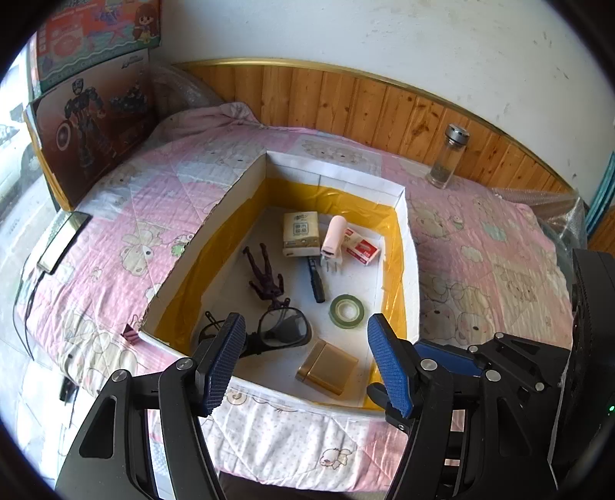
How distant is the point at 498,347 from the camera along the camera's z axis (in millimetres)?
118

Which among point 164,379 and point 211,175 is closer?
point 164,379

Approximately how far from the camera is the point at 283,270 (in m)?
0.35

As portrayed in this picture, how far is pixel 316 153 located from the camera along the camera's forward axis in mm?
594

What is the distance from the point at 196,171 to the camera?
49.6cm

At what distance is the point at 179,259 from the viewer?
0.657ft

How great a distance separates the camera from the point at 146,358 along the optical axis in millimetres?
239

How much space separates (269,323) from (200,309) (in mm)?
89

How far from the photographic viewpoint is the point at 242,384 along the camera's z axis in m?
0.14

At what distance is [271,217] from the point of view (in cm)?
41.1

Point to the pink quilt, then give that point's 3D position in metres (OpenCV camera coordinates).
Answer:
(115, 230), at (-0.376, -0.049, 0.360)

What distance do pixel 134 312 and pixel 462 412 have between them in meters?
0.50

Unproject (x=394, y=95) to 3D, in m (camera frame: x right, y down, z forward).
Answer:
(0.257, -0.457, 0.532)

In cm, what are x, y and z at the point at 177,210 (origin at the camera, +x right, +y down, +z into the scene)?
(-24.6, -8.7, 40.8)

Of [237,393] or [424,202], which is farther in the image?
[424,202]

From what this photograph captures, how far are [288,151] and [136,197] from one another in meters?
0.40

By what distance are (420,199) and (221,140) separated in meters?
0.56

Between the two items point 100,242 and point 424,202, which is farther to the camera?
point 424,202
